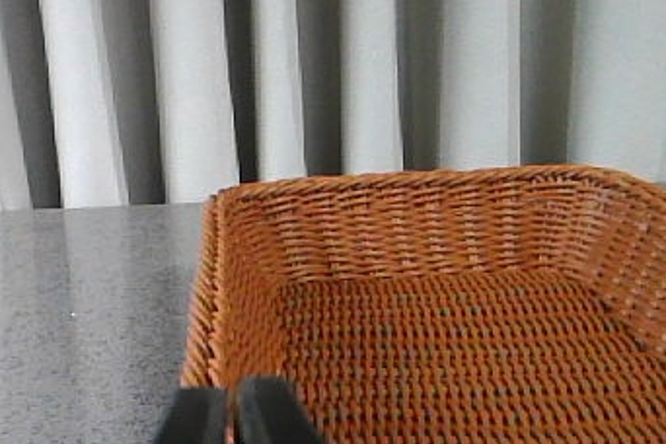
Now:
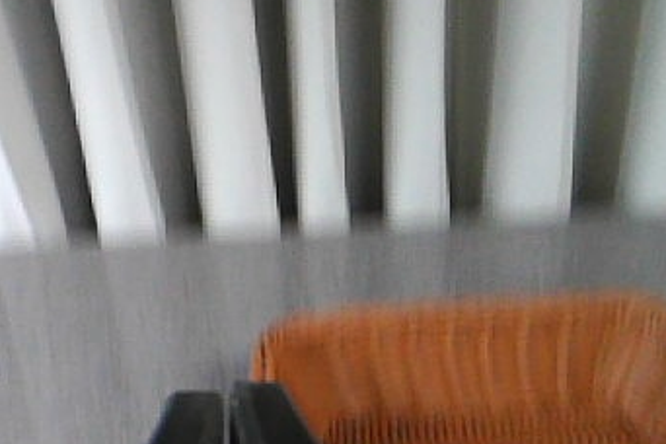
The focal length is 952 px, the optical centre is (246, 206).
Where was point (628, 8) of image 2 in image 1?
out of view
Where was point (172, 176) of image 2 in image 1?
[137, 142]
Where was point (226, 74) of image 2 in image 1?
[193, 29]
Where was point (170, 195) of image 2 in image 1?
[134, 162]
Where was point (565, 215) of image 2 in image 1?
hidden
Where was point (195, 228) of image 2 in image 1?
[158, 201]
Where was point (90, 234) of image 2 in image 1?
[53, 206]
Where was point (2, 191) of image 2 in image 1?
out of view
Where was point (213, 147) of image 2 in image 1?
[178, 106]
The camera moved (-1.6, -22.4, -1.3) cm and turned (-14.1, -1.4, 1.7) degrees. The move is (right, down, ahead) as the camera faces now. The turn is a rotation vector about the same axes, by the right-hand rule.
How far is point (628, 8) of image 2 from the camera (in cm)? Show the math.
Match in image 1: out of view, so can't triangulate
Estimated depth ≈ 70.2 cm
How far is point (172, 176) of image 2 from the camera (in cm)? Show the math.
Match in image 1: (137, 142)
Lens distortion: small
Corrected for the turn = (137, 142) rotated by (14.1, 1.4, -1.7) degrees = (150, -99)
Shift in y = -99 - 176 = -275 px
Pixels from centre = -99 - 206 = -305 px
Depth = (focal length * move down - pixels from centre * move ahead) / shift = (952 * (-22.4) - (-305) * (-1.3)) / (-275) = (-21324.8 - 396.5) / (-275) = -21721.3 / (-275) = 79.0 cm
